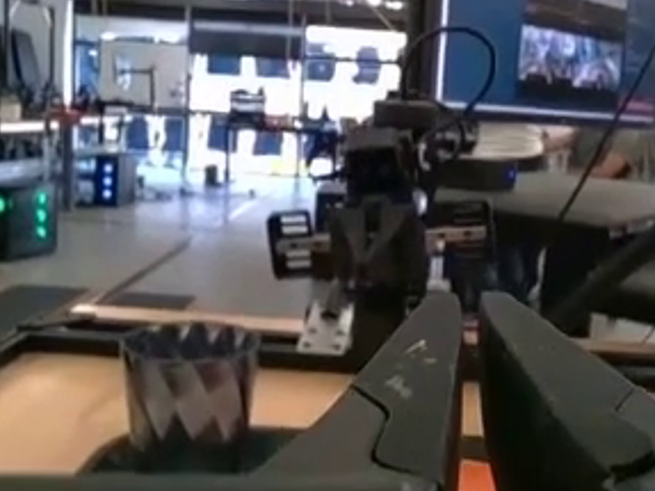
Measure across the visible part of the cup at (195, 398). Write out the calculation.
Actual size: about 7.8 cm
Opposite edges: (128, 398), (249, 398)
Size in the image = 249 - 128 = 121 px
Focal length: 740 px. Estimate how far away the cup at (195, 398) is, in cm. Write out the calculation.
Distance = focal length * actual size / size in the image = 740 * 7.8 / 121 = 47.7 cm
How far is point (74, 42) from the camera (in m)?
6.08
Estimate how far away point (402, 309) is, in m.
0.78
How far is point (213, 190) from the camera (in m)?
6.18
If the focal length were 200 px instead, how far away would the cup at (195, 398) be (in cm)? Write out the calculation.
Distance = focal length * actual size / size in the image = 200 * 7.8 / 121 = 12.9 cm
